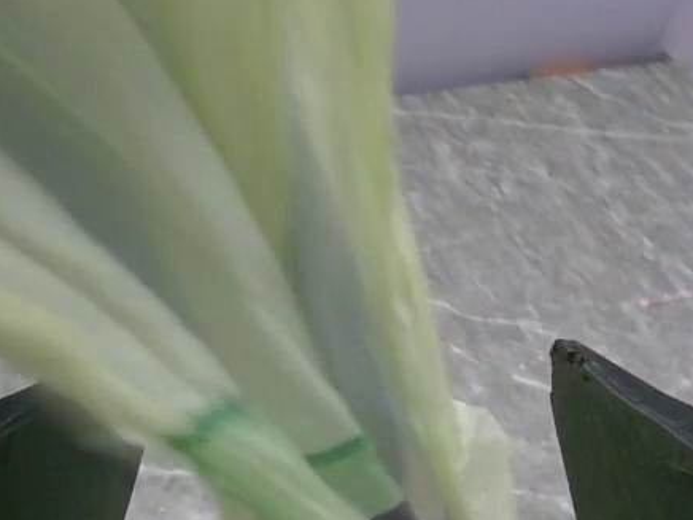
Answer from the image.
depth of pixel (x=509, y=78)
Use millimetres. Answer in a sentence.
The depth of pixel (x=509, y=78) is 723 millimetres.
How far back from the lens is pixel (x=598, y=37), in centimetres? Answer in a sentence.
The depth of pixel (x=598, y=37) is 71.4 centimetres.
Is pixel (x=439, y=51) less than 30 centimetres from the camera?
No
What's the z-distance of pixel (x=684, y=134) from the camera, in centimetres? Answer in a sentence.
Measured from the camera, pixel (x=684, y=134) is 62.1 centimetres away.
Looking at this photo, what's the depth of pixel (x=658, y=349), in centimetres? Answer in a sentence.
Seen from the camera, pixel (x=658, y=349) lies at a depth of 46.0 centimetres.
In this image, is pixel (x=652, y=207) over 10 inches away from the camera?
Yes
